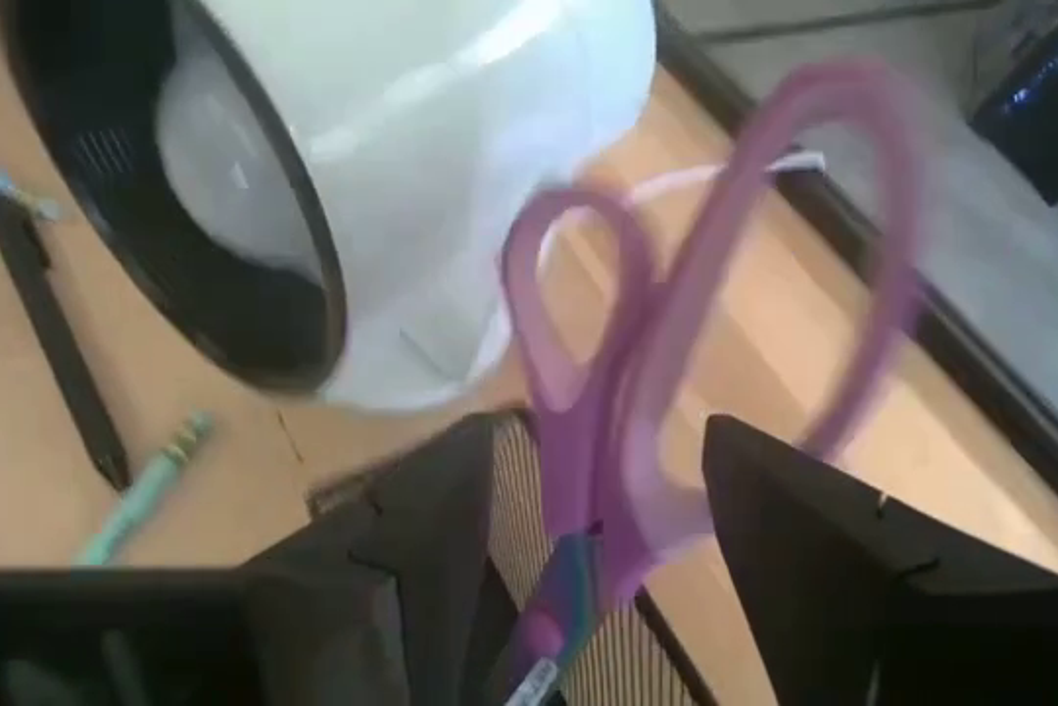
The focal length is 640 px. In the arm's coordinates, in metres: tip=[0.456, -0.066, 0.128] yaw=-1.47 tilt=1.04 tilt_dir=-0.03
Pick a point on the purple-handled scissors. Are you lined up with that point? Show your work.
Purple-handled scissors: at (669, 344)
Where the gripper would land if lowered straight down: (570, 508)
Offset right in the image ≈ 0.010 m
Offset up in the image ≈ 0.017 m
Image right, in the arm's axes = (cos(yaw), sin(yaw)) = (cos(-1.47), sin(-1.47)) = (0.101, -0.995)
Image up, in the arm's axes = (-sin(yaw), cos(yaw)) = (0.995, 0.101)
Move = offset right × image right + offset up × image up = 0.010 × (0.101, -0.995) + 0.017 × (0.995, 0.101) = (0.018, -0.008) m
Goal = tip + move = (0.456, -0.066) + (0.018, -0.008) = (0.474, -0.074) m
Length of the move = √(0.018² + (-0.008)²) = 0.01970 m
Lined up (within 0.02 m)? 0.01970 < 0.02, so yes
